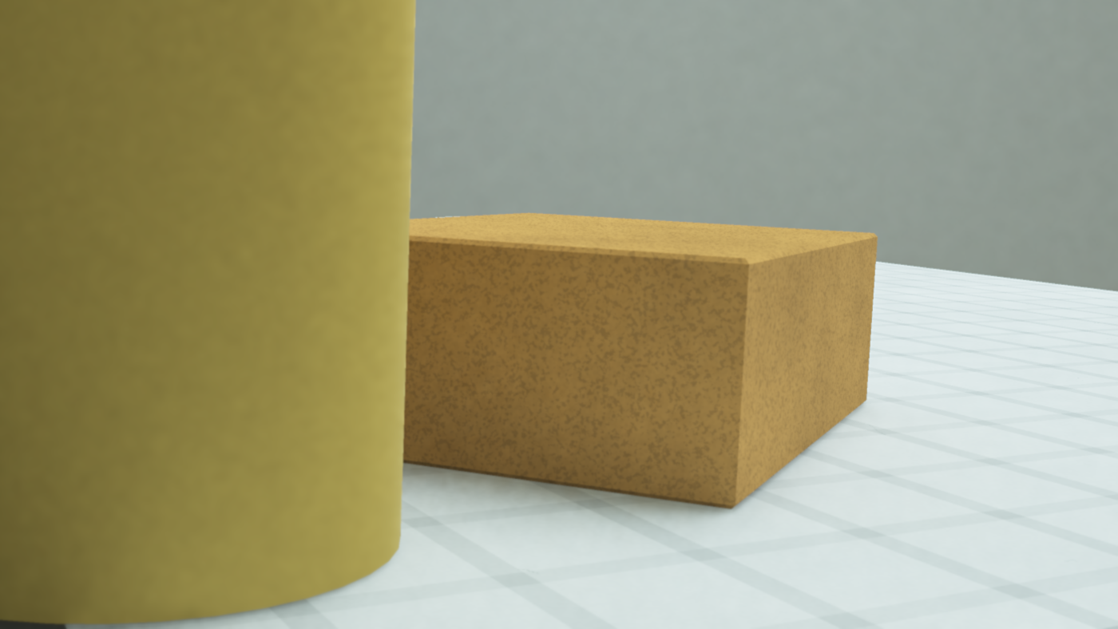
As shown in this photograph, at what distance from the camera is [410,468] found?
227mm

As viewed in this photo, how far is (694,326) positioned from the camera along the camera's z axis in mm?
208

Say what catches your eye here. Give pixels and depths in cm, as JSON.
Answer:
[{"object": "box", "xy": [632, 350], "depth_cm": 21.2}]

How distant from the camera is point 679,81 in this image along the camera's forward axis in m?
3.386

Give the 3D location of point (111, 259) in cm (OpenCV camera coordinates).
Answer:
(-4.7, -0.6, 14.3)

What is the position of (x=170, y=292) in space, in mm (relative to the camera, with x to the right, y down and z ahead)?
(-41, -2, 145)

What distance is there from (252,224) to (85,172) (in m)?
0.018

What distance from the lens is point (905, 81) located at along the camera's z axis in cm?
338.7

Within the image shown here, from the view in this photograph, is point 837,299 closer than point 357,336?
No

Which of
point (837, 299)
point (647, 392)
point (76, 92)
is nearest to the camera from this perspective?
point (76, 92)

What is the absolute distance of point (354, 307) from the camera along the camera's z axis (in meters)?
0.160

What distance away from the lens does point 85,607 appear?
0.147m

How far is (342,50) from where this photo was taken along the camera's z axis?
0.155 meters

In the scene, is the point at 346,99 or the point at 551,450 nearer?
the point at 346,99

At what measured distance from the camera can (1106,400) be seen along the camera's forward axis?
32.7cm

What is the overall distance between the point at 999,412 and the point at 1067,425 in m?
0.017

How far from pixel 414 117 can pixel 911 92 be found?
48.77 inches

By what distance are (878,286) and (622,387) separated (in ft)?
1.415
